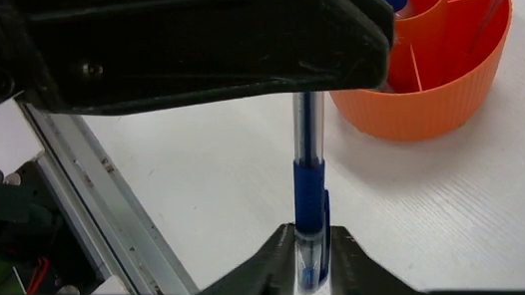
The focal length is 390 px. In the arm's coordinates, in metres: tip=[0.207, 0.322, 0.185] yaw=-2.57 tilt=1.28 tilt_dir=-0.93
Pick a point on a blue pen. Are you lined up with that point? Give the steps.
Blue pen: pixel (310, 194)
Spot straight below the gripper: (311, 233)
Error right in the image ≈ 0.005 m
Error up in the image ≈ 0.008 m
Image right, in the arm's axes = (cos(yaw), sin(yaw)) = (cos(-2.57), sin(-2.57)) = (-0.841, -0.541)
Image up, in the arm's axes = (-sin(yaw), cos(yaw)) = (0.541, -0.841)
Move = error right × image right + error up × image up = 0.005 × (-0.841, -0.541) + 0.008 × (0.541, -0.841) = (0.000, -0.009) m
New position = tip + move = (0.207, 0.322) + (0.000, -0.009) = (0.207, 0.313) m
Distance to move = √(0.000² + (-0.009)²) = 0.009 m
Lined up (within 0.02 m)? 0.009 < 0.02, so yes
